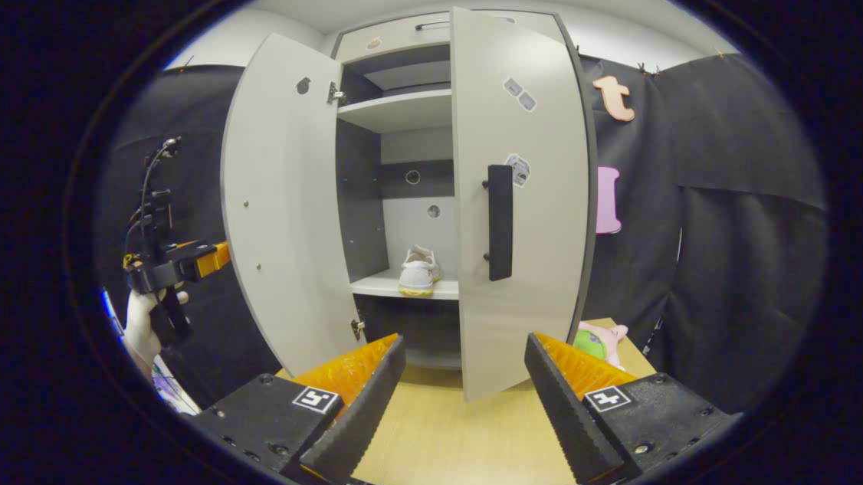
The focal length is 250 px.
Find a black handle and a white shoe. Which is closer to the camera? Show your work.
Black handle: at (500, 172), depth ~ 27.8 cm
White shoe: at (421, 270), depth ~ 46.7 cm
Compare the depths: 27.8 < 46.7
Closer to the camera: black handle
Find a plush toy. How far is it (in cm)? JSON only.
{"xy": [595, 340], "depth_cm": 61.2}
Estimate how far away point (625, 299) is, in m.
0.949
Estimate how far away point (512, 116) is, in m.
0.288
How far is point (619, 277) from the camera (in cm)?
93.4
